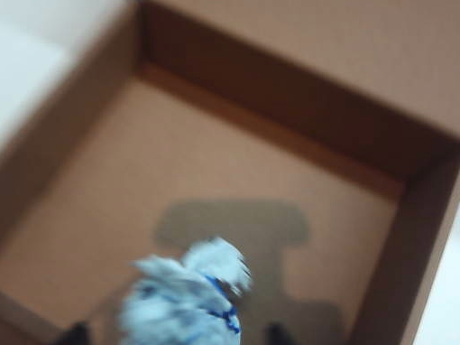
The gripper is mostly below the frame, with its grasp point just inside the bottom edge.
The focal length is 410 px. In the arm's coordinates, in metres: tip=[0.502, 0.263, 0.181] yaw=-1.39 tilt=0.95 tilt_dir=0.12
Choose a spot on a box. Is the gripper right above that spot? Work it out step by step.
Box: at (201, 125)
Spot straight below the gripper: (181, 339)
Gap right in the picture ~ 0.004 m
Gap up in the picture ~ 0.133 m
Picture right, in the arm's axes = (cos(yaw), sin(yaw)) = (cos(-1.39), sin(-1.39)) = (0.180, -0.984)
Picture up, in the arm's axes = (-sin(yaw), cos(yaw)) = (0.984, 0.180)
Move = gap right * picture right + gap up * picture up = 0.004 * (0.180, -0.984) + 0.133 * (0.984, 0.180) = (0.132, 0.020) m
Target = tip + move = (0.502, 0.263) + (0.132, 0.020) = (0.634, 0.283) m
Length of the move = sqrt(0.132**2 + 0.020**2) = 0.134 m
Lined up (within 0.02 m)? 0.134 >= 0.02, so no
